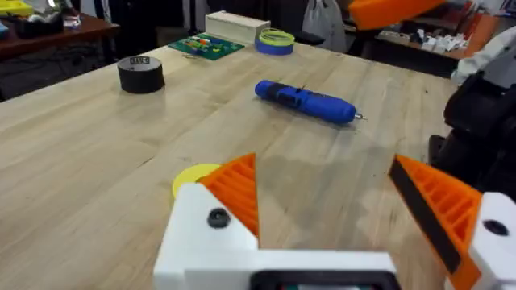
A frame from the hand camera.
Prompt: Is the blue screwdriver @ (306, 101) or the blue tape roll @ (276, 50) the nearer one?
[a] the blue screwdriver
[b] the blue tape roll
Response: [a] the blue screwdriver

Prompt: Quick check: width of the black tape roll @ (142, 74)?
[a] 8.2 cm
[b] 13.9 cm
[c] 23.6 cm
Response: [a] 8.2 cm

